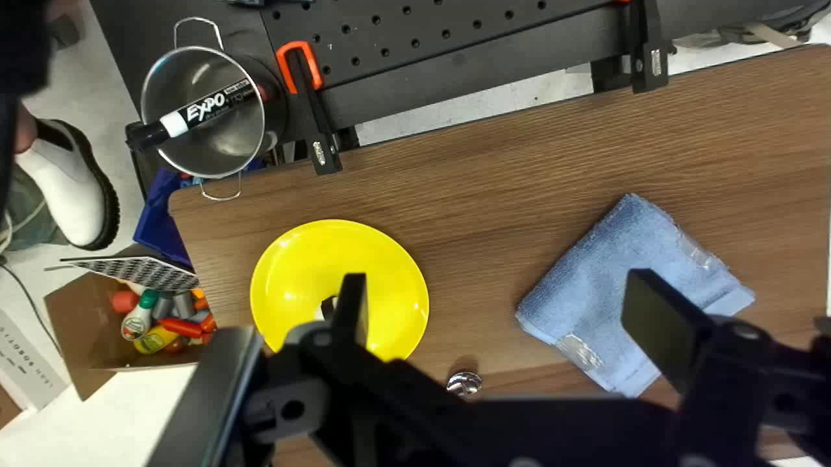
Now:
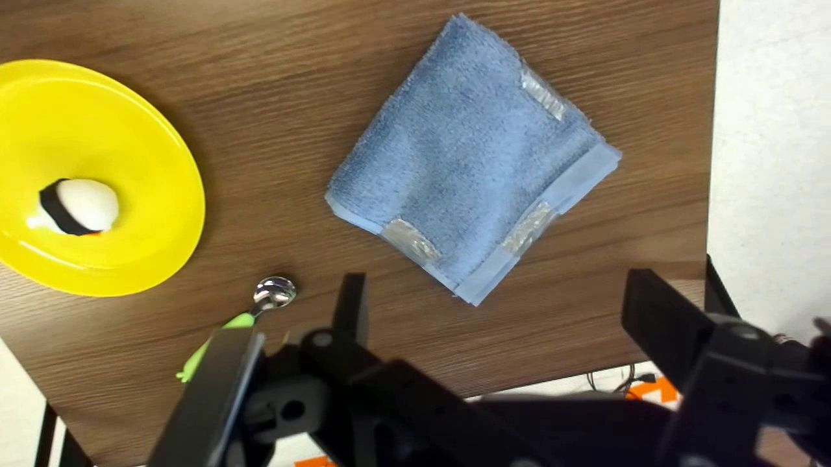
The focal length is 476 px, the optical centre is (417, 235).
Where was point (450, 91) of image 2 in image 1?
[625, 248]
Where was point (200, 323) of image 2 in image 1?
hidden
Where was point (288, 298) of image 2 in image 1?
[475, 389]
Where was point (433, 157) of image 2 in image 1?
[605, 292]
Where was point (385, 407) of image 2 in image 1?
on the gripper
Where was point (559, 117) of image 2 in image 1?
[706, 266]
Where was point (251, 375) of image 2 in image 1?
on the gripper
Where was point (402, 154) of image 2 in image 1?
[581, 289]
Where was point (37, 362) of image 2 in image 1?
hidden
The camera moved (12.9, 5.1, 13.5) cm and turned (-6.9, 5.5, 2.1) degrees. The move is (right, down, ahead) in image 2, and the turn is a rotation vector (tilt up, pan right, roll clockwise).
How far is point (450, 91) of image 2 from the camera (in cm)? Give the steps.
Same point in image 1: (625, 248)
Lens distortion: small
Without the rotation = (625, 248) rotated by (6.9, -5.5, -2.1) degrees = (573, 184)
Parallax in x = 573 - 450 = 123 px
Pixels from centre = 573 - 417 = 156 px
Depth = (focal length * move right - pixels from centre * move ahead) / parallax = (476 * 12.9 - 156 * 13.5) / 123 = (6140.4 - 2106) / 123 = 4034.4 / 123 = 32.8 cm
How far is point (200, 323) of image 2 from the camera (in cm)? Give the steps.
Same point in image 1: hidden, so can't triangulate
Estimated depth ~ 44.4 cm
